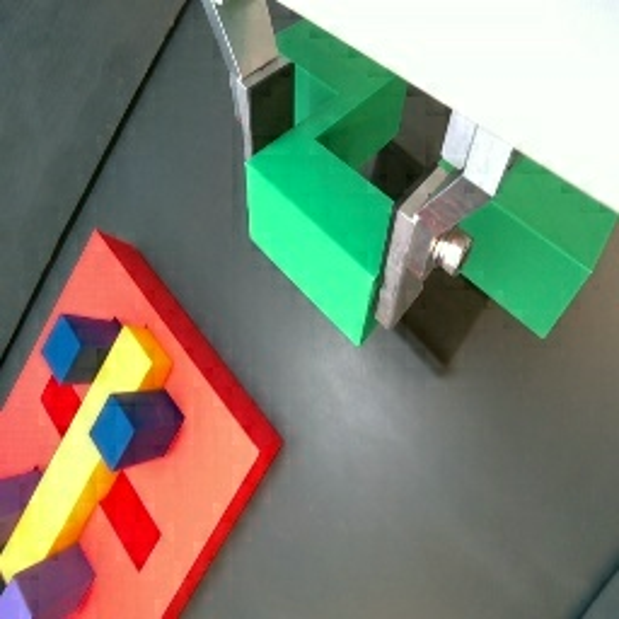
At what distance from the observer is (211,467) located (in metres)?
0.302

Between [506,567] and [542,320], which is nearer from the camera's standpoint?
[542,320]

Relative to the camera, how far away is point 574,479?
27.0 cm

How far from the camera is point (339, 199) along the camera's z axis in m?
0.147

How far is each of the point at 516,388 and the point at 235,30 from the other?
0.881 feet

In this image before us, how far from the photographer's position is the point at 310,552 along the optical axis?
0.324m

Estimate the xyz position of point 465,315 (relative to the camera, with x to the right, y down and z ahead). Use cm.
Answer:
(12.8, 0.2, 29.6)

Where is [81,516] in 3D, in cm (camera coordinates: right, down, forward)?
(-19.0, 13.1, 32.2)

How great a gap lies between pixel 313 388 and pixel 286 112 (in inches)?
8.28

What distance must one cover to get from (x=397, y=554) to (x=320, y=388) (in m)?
0.118

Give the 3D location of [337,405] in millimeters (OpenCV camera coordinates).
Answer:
(30, 60, 329)

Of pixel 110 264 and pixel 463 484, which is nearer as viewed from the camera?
pixel 463 484

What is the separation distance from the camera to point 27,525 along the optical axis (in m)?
0.319

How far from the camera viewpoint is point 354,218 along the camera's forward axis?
0.467ft

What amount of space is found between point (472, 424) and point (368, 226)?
20.8 cm

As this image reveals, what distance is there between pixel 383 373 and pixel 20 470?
353 millimetres

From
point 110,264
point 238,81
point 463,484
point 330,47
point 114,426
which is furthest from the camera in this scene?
point 110,264

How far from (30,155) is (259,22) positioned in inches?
15.17

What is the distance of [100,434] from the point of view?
0.271 meters

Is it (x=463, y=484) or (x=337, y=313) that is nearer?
(x=337, y=313)

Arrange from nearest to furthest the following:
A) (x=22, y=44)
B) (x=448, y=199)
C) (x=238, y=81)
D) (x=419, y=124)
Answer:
(x=448, y=199) < (x=238, y=81) < (x=419, y=124) < (x=22, y=44)

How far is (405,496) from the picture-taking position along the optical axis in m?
0.305

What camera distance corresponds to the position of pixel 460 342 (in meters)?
0.295
